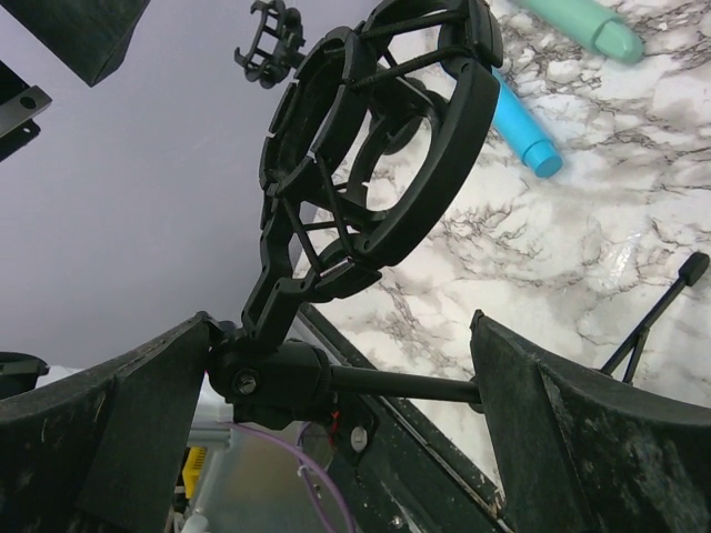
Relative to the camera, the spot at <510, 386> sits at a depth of 11.3 cm.
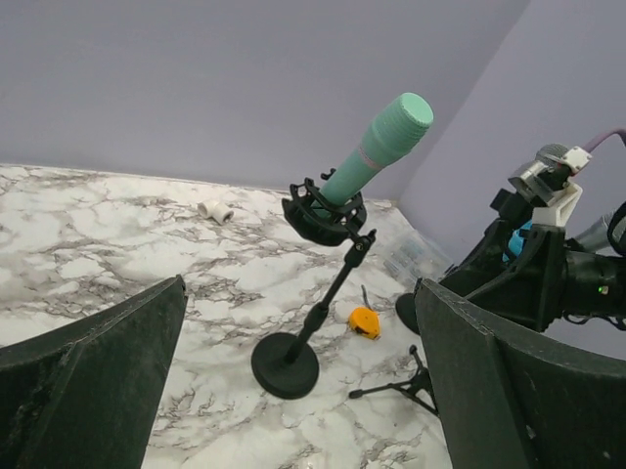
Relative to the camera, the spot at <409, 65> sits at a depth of 87.6 cm.
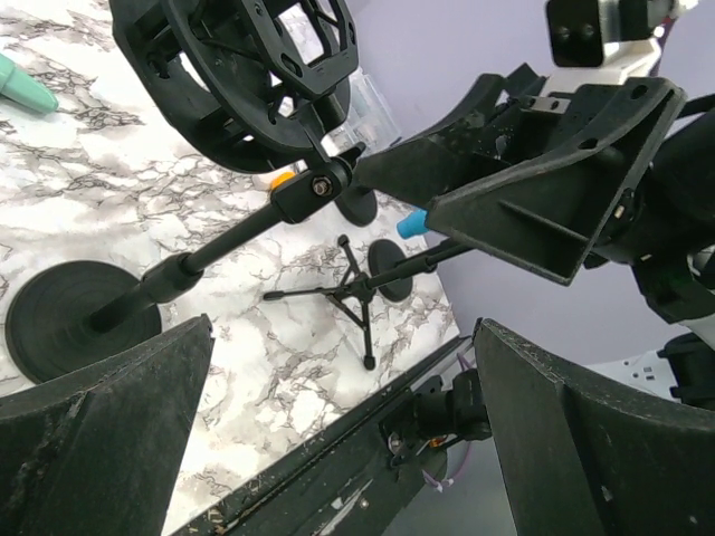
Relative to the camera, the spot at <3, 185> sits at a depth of 33.3 cm.
